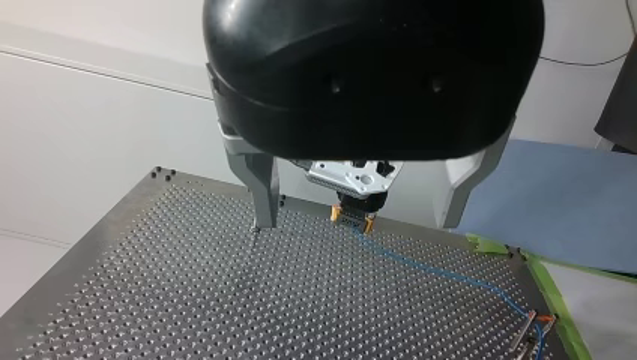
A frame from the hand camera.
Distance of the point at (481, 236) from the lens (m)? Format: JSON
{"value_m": 1.067}
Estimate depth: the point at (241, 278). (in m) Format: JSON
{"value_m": 0.723}
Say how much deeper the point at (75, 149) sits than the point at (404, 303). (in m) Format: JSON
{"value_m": 0.740}
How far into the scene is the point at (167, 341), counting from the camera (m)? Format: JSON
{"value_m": 0.585}
